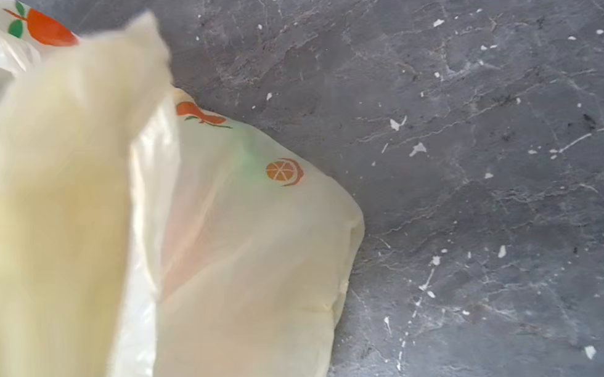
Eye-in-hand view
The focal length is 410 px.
Operator: How much distance separates the camera from the surface at x=370, y=186? Reply in plain English.
Robot: Somewhere near 0.309 metres.
Operator: What's the distance from my viewpoint to the surface at x=468, y=290? Reply in plain English.
Robot: Its depth is about 0.270 metres.
Operator: is the surface at x=424, y=344 closer than 0.6 metres to the camera
Robot: Yep.
